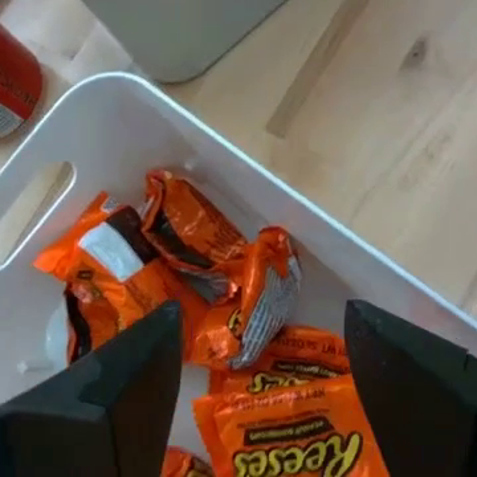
whats the distance to the orange candy wrapper seen at (292, 431) from the gripper fingers
Measure in mm. A rough figure will do. approximately 64 mm
